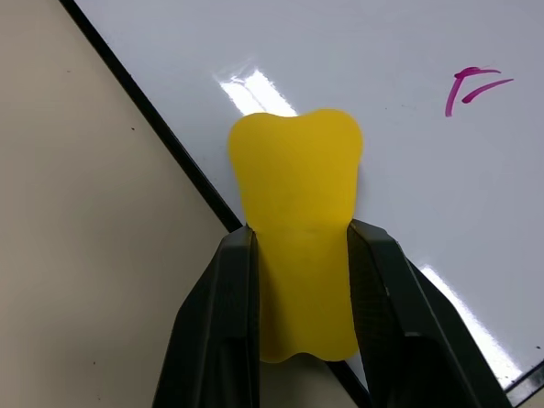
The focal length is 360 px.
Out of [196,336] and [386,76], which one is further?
[386,76]

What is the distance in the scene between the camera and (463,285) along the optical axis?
11.1cm

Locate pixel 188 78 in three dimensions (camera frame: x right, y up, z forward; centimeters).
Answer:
(-3.1, 4.6, 13.2)

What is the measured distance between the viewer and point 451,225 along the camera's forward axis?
0.381 ft

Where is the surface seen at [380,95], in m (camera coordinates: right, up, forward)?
(0.038, 0.038, 0.129)

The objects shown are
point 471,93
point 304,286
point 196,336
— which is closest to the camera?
point 196,336

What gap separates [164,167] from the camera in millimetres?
126

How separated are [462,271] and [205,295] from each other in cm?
8.4

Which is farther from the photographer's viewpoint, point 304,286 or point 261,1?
point 261,1

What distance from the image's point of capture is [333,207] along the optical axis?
0.316ft

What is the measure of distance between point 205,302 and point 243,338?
1.1cm

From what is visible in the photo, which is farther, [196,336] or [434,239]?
[434,239]

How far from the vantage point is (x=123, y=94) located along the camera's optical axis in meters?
0.133

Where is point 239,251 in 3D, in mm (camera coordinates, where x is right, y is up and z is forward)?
(-7, -10, 78)

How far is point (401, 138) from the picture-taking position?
0.125 meters

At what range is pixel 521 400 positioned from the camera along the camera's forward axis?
4.05 inches

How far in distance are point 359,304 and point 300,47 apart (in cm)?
9.6

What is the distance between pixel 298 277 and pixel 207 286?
3.0 cm

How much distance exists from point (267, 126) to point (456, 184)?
0.067m

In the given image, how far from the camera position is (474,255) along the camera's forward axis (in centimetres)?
11.3

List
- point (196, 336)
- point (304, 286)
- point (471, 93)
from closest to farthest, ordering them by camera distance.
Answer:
point (196, 336), point (304, 286), point (471, 93)

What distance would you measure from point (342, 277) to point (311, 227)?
1.5cm

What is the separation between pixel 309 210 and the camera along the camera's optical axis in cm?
9.6
